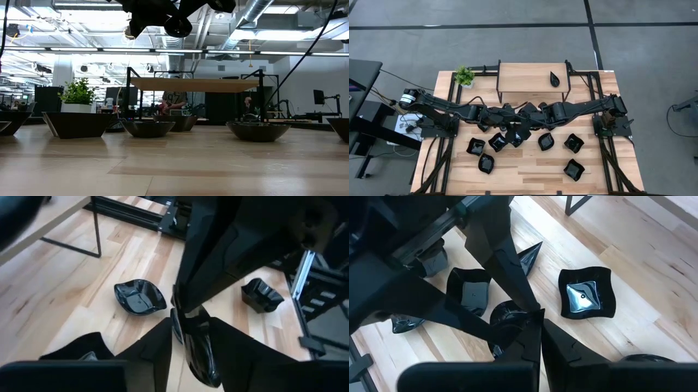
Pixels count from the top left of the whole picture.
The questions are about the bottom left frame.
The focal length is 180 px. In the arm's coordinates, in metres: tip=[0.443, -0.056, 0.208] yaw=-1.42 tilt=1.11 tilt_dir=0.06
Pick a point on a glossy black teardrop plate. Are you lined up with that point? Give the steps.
Glossy black teardrop plate: pixel (199, 354)
Going straight down, the gripper lands at: (191, 326)
Offset right in the image ~ 0.006 m
Offset up in the image ~ -0.012 m
Image right, in the arm's axes = (cos(yaw), sin(yaw)) = (cos(-1.42), sin(-1.42)) = (0.150, -0.989)
Image up, in the arm's axes = (-sin(yaw), cos(yaw)) = (0.989, 0.150)
Move = offset right * image right + offset up * image up = 0.006 * (0.150, -0.989) + (-0.012) * (0.989, 0.150) = (-0.011, -0.008) m
Goal = tip + move = (0.443, -0.056) + (-0.011, -0.008) = (0.432, -0.064) m
Length of the move = sqrt((-0.011)**2 + (-0.008)**2) = 0.014 m
Lined up (within 0.02 m)? 0.014 < 0.02, so yes
